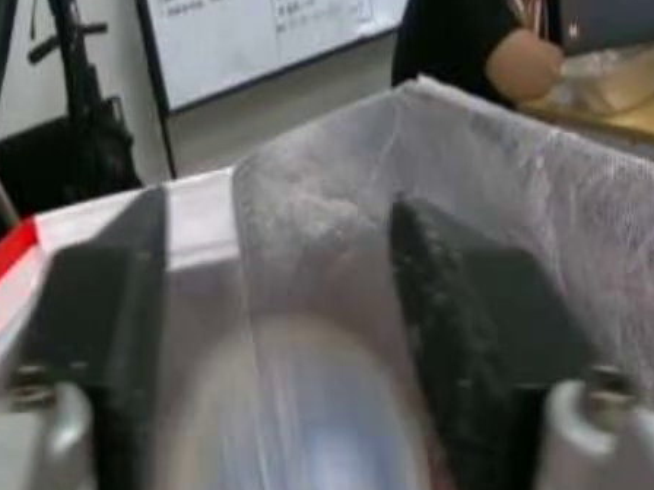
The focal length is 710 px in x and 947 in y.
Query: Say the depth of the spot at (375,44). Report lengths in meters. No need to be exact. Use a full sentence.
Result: The camera sees the spot at (375,44) at a depth of 2.70 meters.
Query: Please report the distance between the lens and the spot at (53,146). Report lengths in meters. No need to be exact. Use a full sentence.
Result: The spot at (53,146) has a depth from the camera of 2.38 meters.
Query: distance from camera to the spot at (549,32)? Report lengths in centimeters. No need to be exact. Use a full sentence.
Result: From the lens, the spot at (549,32) is about 157 centimeters away.
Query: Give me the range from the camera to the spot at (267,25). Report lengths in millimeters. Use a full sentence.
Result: The spot at (267,25) is at a depth of 2412 millimeters.
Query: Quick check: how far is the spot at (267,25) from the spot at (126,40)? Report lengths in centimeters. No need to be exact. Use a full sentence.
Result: A string stretched from the spot at (267,25) to the spot at (126,40) would measure 50 centimeters.
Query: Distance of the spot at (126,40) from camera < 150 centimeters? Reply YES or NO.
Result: NO.
